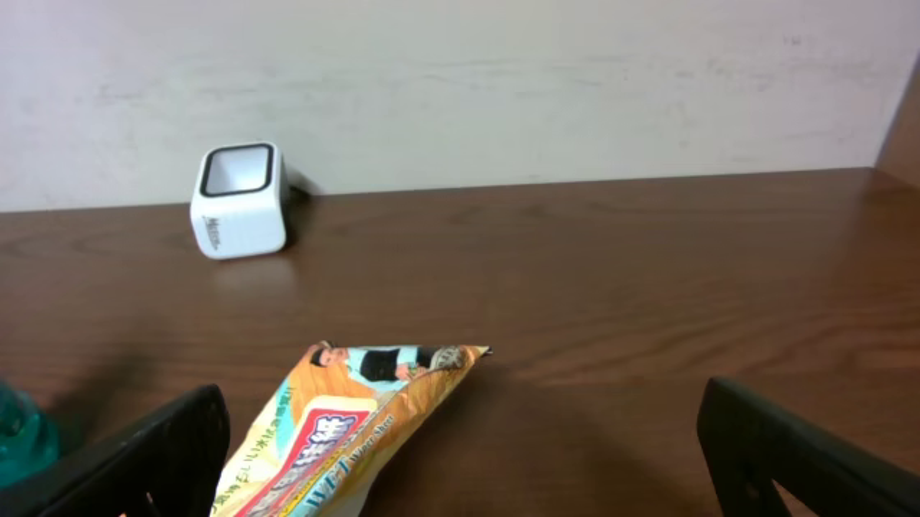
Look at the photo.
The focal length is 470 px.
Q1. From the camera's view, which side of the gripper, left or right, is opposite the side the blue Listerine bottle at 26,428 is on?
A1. right

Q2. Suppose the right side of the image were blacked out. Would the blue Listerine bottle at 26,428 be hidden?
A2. no

